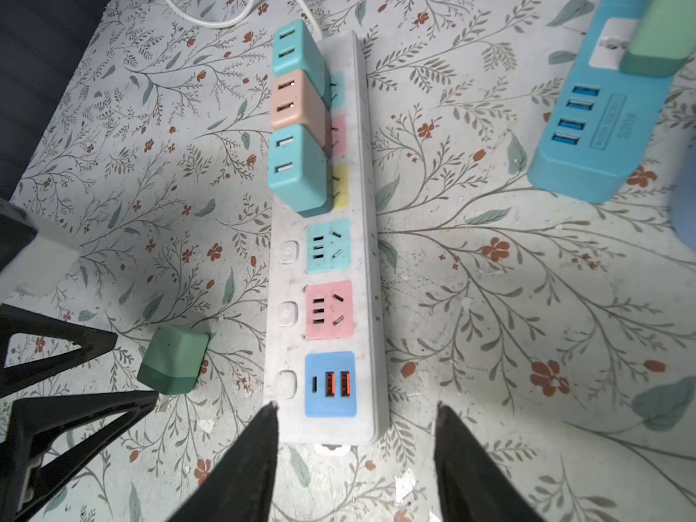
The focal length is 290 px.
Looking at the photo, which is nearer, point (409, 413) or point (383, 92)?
point (409, 413)

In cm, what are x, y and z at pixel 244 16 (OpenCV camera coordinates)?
(-12.9, -28.6, 36.2)

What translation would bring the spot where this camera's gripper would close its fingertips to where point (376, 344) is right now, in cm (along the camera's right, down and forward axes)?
(1.6, 0.0, 8.6)

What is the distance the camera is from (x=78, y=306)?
342 millimetres

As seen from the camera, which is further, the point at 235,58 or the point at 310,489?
the point at 235,58

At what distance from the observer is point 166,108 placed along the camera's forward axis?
37.9 cm

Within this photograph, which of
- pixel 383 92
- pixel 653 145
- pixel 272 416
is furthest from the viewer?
pixel 383 92

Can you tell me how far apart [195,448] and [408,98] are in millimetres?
320

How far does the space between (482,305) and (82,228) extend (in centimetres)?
46.7

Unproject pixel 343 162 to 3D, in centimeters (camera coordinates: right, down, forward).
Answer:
(-0.3, -6.9, 21.8)

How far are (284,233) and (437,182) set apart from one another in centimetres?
12.0

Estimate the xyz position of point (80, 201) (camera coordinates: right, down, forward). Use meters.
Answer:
(-0.354, -0.075, 0.397)

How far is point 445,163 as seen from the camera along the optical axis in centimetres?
22.0

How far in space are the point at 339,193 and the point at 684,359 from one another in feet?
0.692

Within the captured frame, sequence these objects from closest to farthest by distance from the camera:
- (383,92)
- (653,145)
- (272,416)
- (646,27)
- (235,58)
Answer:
(272,416) < (646,27) < (653,145) < (383,92) < (235,58)

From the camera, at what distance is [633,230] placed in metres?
0.166

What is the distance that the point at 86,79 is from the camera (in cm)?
48.8

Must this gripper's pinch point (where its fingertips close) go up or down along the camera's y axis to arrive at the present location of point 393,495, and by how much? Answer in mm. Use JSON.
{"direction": "down", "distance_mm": 84}

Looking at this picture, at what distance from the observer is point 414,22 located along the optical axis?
264 millimetres

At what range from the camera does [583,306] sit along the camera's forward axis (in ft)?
0.545

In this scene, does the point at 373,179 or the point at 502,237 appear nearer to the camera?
the point at 502,237

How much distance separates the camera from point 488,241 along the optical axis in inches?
7.65

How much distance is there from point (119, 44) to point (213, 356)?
0.527 metres

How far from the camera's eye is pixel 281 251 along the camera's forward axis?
0.709 ft

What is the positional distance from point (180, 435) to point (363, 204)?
230 mm

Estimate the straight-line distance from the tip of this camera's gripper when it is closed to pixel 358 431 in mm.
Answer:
84

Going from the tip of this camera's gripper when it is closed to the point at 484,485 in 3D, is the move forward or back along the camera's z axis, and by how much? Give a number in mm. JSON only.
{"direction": "back", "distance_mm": 30}
